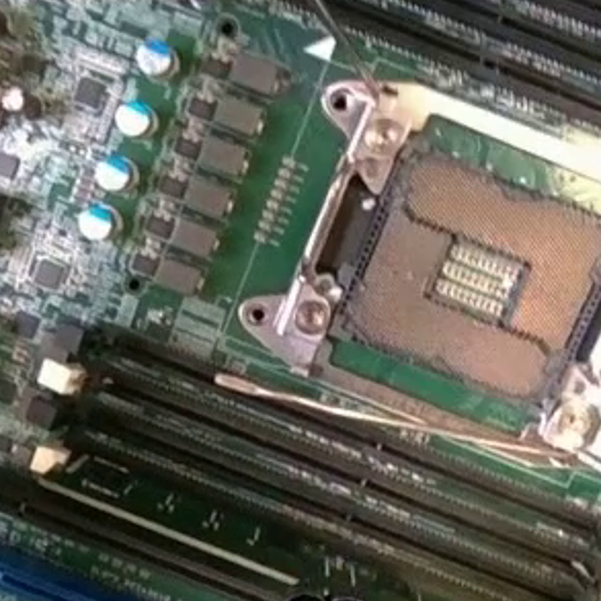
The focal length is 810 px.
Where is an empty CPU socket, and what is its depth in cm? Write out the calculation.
Position in the image: (483, 273)
Edge pixels: (370, 235), (590, 321)
Apparent size = √((590 − 370)² + (321 − 235)²) = 236 px
Real size ≈ 5.8 cm
Depth = focal length × real size ÷ apparent size = 810 × 5.8 ÷ 236 = 19.9 cm
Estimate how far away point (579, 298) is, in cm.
19.8
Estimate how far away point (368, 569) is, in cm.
20.4
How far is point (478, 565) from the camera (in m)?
0.208
